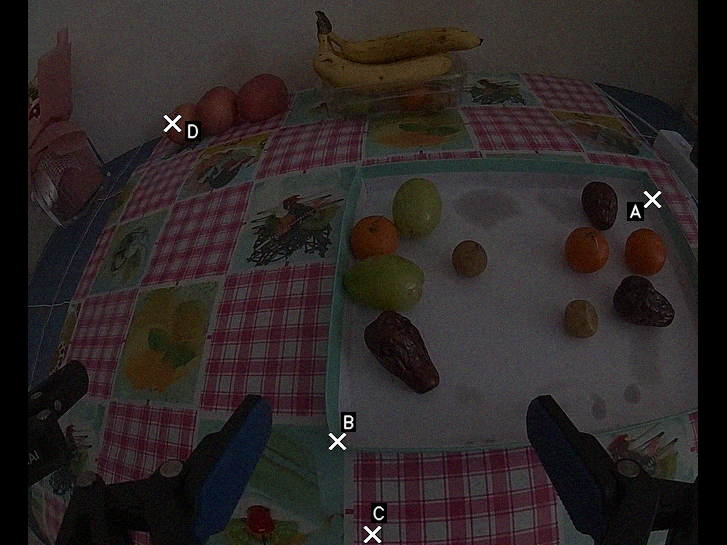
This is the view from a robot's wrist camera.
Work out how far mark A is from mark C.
36.4 cm.
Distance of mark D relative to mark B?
54.4 cm.
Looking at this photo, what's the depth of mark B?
17.0 cm.
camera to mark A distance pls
22.8 cm.
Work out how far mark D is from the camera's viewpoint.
45.7 cm.
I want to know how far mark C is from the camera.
15.0 cm.
